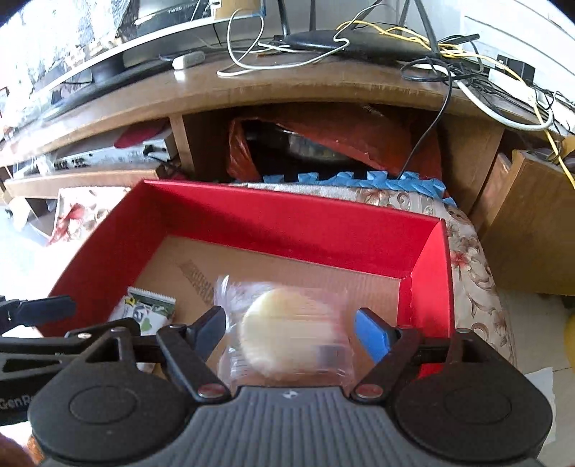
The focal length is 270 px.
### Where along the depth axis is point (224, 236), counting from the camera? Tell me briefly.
I'd estimate 9.9 inches.

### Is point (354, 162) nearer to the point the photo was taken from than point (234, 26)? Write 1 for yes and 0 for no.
1

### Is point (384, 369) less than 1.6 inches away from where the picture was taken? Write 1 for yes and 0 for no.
0

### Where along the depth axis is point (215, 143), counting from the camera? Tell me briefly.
The depth is 13.4 inches.

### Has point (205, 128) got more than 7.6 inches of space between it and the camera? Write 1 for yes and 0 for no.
1

